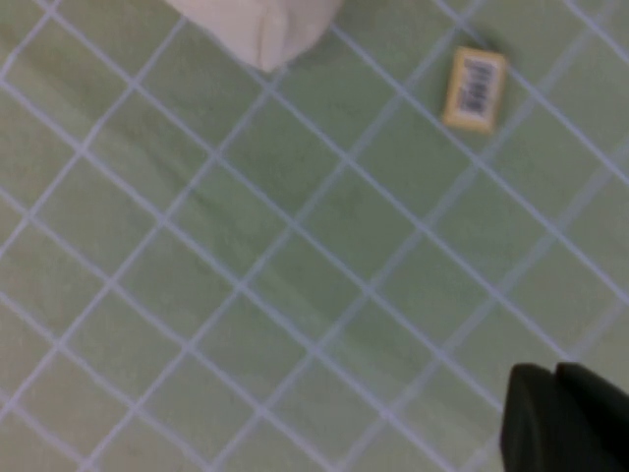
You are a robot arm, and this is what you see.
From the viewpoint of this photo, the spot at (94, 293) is 298 mm away.
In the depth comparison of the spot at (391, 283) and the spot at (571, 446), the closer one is the spot at (571, 446).
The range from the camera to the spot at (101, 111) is 288 mm.
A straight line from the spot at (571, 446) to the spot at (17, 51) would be 292 mm long.
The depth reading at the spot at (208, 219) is 295 mm.
